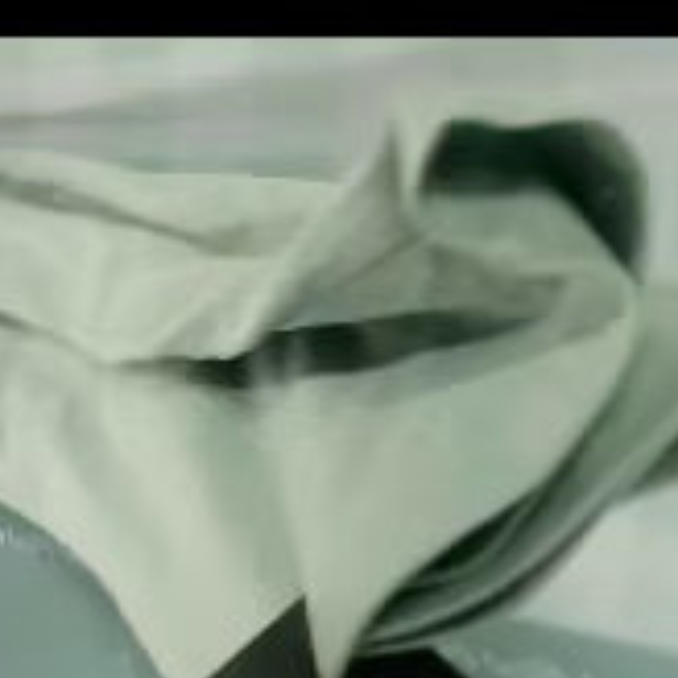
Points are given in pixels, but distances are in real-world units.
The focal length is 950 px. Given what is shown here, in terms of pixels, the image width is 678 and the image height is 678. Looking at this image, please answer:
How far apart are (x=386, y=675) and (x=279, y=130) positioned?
25.3 centimetres

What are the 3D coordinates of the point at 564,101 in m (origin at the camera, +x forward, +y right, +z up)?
(0.304, 0.070, 0.073)

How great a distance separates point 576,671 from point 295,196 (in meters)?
0.194

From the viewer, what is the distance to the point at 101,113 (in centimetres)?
40.6

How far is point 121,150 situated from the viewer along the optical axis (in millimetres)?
404

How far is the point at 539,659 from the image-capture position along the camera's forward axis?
12.29 inches

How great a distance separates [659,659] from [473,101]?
18.9cm

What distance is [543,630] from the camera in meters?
0.312

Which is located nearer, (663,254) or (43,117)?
(663,254)

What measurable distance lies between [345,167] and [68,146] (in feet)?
0.468

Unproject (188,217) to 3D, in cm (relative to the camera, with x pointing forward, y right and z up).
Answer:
(37.8, -5.9, 4.8)

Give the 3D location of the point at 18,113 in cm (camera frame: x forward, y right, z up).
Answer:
(43.3, -14.3, 10.0)

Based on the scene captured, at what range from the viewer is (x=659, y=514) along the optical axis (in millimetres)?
293

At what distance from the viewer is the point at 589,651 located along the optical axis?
0.304 metres

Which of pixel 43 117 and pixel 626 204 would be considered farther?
pixel 43 117

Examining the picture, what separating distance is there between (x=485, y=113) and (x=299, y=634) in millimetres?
205

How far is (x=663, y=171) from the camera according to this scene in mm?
289

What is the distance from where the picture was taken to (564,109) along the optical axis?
11.97 inches

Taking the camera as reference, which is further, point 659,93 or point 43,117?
point 43,117

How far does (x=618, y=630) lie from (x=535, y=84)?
17.6 cm

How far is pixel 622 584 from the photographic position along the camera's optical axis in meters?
0.299
